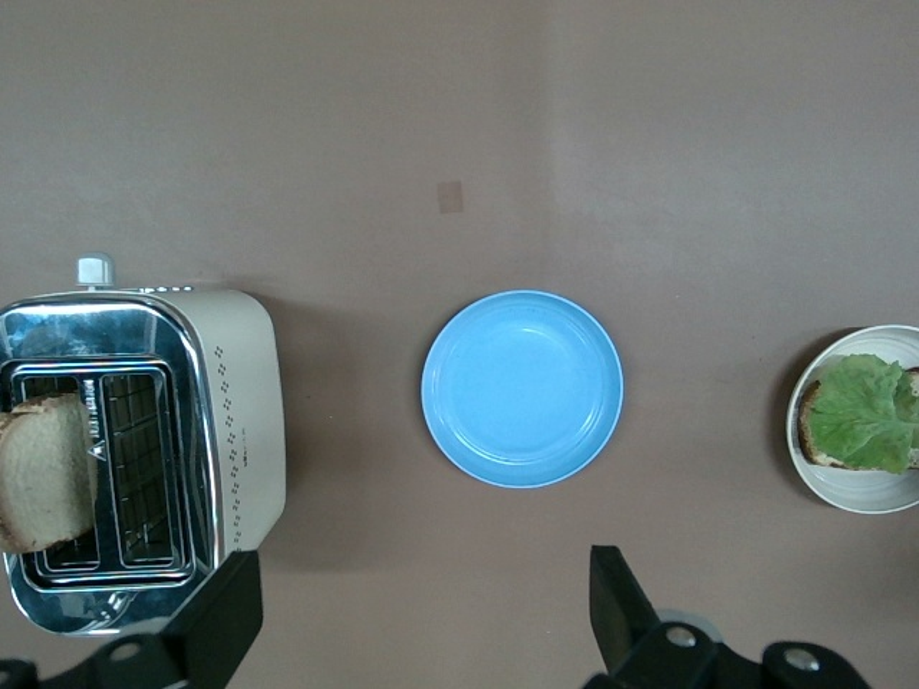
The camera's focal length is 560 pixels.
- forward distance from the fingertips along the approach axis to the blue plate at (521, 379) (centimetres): 40
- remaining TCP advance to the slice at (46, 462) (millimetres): 198
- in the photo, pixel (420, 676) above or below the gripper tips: below
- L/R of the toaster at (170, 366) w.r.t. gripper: left
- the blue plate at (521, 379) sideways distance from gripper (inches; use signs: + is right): 3
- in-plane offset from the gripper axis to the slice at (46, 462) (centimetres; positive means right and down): (-27, 3)
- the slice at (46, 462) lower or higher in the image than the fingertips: higher
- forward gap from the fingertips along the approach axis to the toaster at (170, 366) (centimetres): 21
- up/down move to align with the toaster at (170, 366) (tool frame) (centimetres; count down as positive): -3
